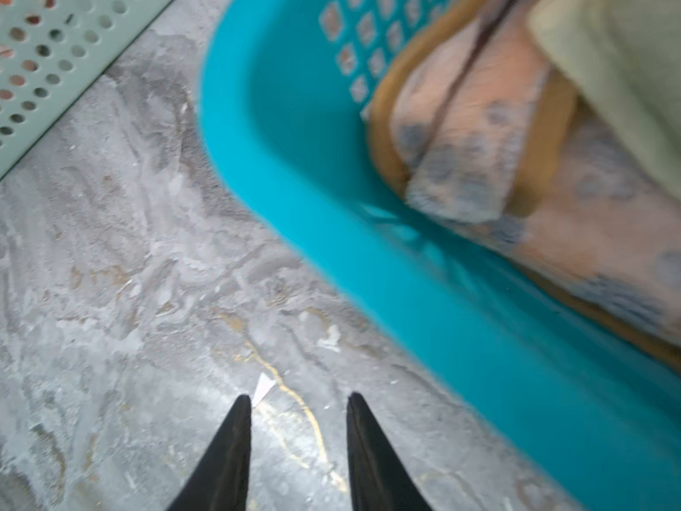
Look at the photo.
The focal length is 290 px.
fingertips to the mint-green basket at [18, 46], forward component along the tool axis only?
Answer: Approximately 6.6 in
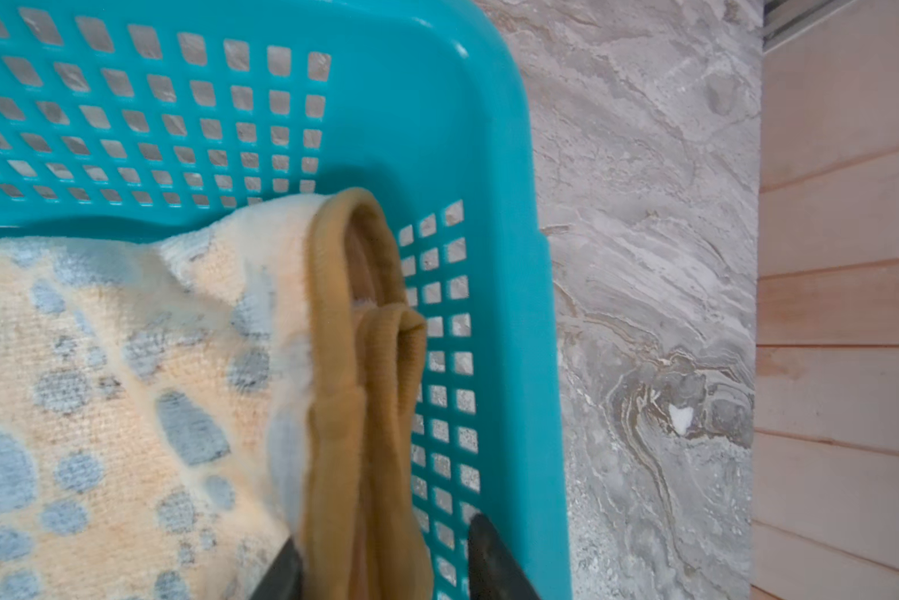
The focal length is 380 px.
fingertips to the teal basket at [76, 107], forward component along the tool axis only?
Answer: Approximately 2.5 in
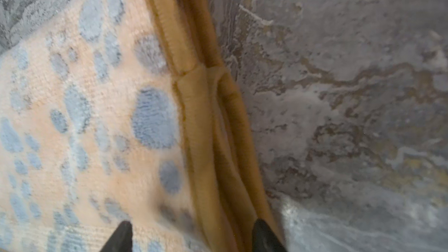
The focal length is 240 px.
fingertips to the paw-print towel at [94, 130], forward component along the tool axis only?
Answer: Approximately 1.4 in
